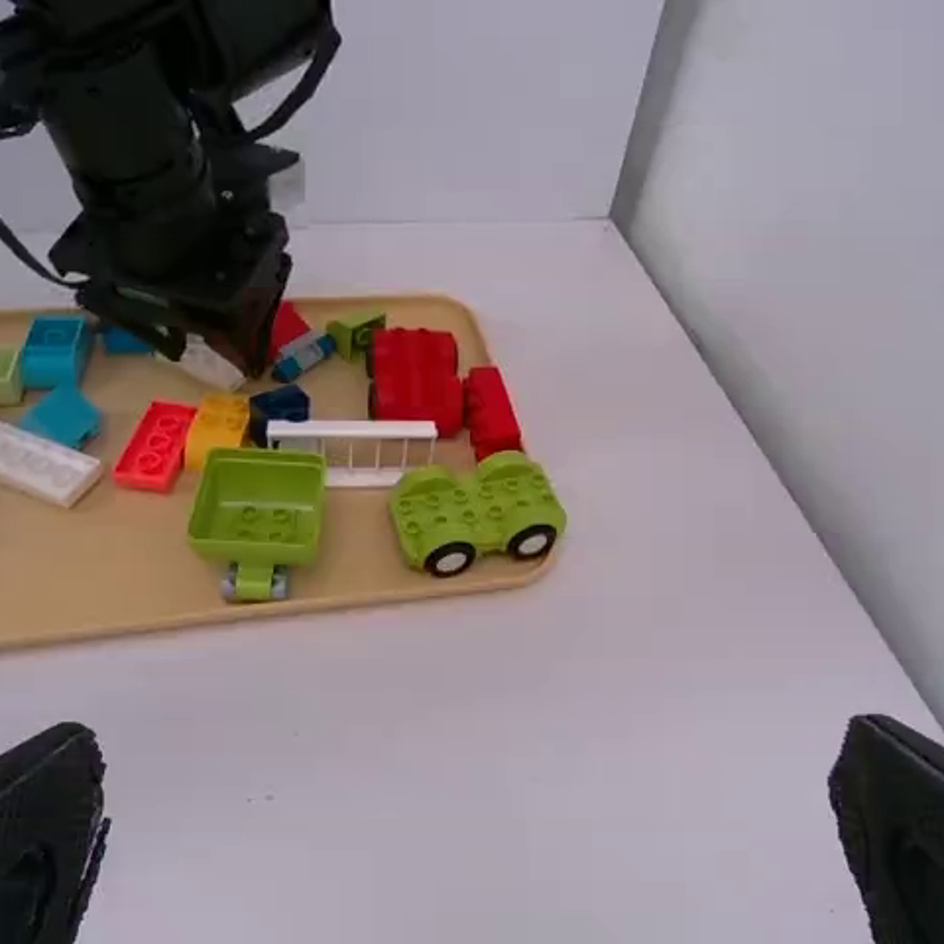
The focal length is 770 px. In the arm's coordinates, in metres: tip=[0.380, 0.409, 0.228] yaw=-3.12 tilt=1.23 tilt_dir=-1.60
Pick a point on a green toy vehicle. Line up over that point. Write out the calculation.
Green toy vehicle: pixel (451, 520)
Going straight down, the gripper lands: below the picture
Error right in the picture ~ 0.018 m
Error up in the picture ~ 0.245 m
Picture right, in the arm's axes = (cos(yaw), sin(yaw)) = (cos(-3.12), sin(-3.12)) = (-1.000, -0.022)
Picture up, in the arm's axes = (-sin(yaw), cos(yaw)) = (0.022, -1.000)
Move = error right * picture right + error up * picture up = 0.018 * (-1.000, -0.022) + 0.245 * (0.022, -1.000) = (-0.013, -0.245) m
Target = tip + move = (0.380, 0.409) + (-0.013, -0.245) = (0.367, 0.164) m
Distance to move = sqrt((-0.013)**2 + (-0.245)**2) = 0.245 m
Lined up already (within 0.02 m)? 0.245 >= 0.02, so no
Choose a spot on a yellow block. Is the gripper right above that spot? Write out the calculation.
Yellow block: pixel (219, 427)
Going straight down, the gripper lands: below the picture
Error right in the picture ~ -0.122 m
Error up in the picture ~ 0.302 m
Picture right, in the arm's axes = (cos(yaw), sin(yaw)) = (cos(-3.12), sin(-3.12)) = (-1.000, -0.022)
Picture up, in the arm's axes = (-sin(yaw), cos(yaw)) = (0.022, -1.000)
Move = error right * picture right + error up * picture up = -0.122 * (-1.000, -0.022) + 0.302 * (0.022, -1.000) = (0.129, -0.299) m
Target = tip + move = (0.380, 0.409) + (0.129, -0.299) = (0.509, 0.110) m
Distance to move = sqrt(0.129**2 + (-0.299)**2) = 0.326 m
Lined up (within 0.02 m)? 0.326 >= 0.02, so no
